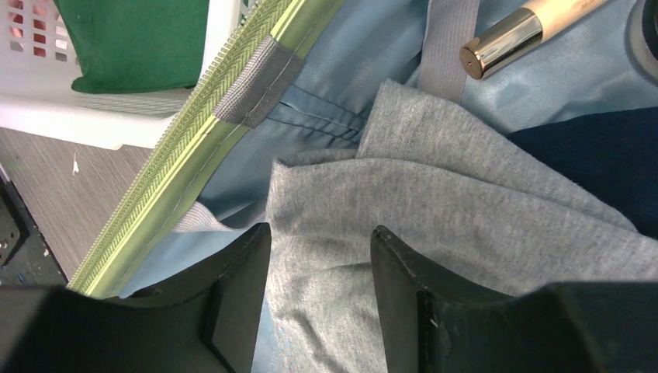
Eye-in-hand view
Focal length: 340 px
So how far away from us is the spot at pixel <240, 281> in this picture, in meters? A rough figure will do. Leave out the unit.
0.10

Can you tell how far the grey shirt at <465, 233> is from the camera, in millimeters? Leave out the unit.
142

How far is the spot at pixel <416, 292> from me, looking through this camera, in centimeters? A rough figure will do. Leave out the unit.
8

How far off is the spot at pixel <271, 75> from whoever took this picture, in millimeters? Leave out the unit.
109

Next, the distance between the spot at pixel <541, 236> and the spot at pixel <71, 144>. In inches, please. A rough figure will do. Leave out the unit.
16

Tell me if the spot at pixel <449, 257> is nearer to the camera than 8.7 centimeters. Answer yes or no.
no

